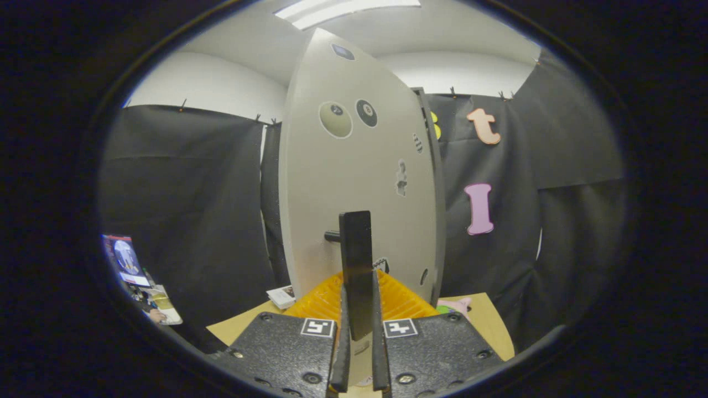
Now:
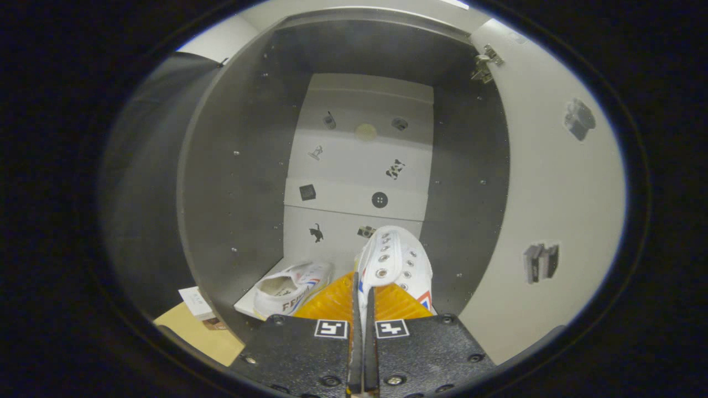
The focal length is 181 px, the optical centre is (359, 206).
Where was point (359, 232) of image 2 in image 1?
[399, 186]
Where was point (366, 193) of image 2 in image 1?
[397, 161]
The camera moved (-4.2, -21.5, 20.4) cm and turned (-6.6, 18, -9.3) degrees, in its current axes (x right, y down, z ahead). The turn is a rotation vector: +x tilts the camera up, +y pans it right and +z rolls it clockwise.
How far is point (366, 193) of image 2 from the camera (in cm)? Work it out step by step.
In image 1: (397, 161)
Lens distortion: too large to triangulate
Depth by eye ≈ 41.8 cm
